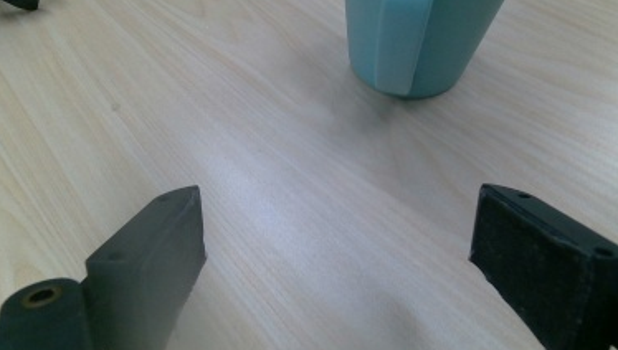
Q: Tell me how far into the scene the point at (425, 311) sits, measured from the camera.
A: approx. 5.8 in
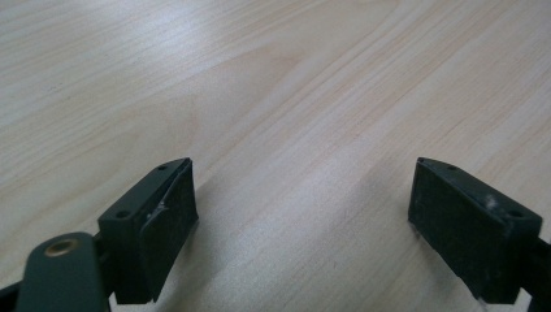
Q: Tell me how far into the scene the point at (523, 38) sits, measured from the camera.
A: approx. 6.2 in
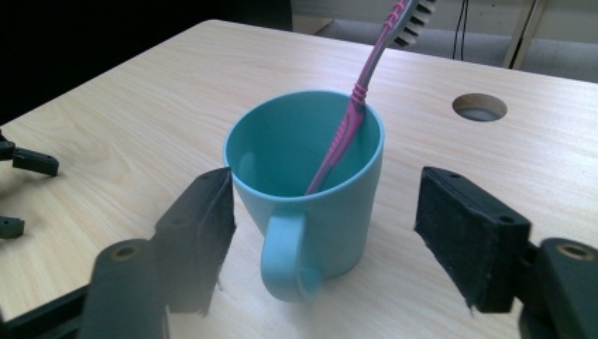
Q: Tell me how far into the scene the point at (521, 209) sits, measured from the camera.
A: approx. 8.8 in
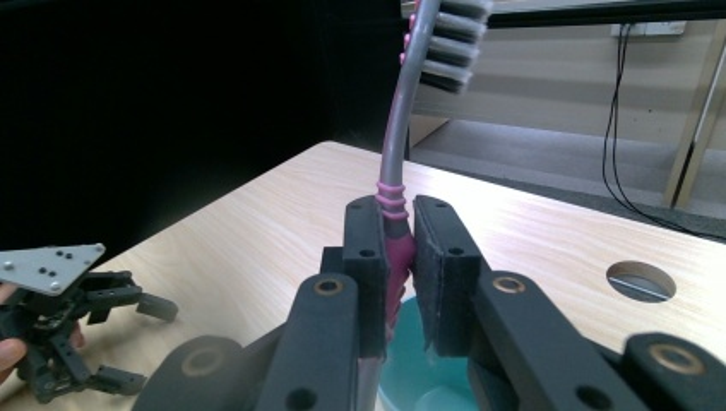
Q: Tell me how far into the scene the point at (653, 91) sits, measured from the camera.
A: approx. 44.2 in
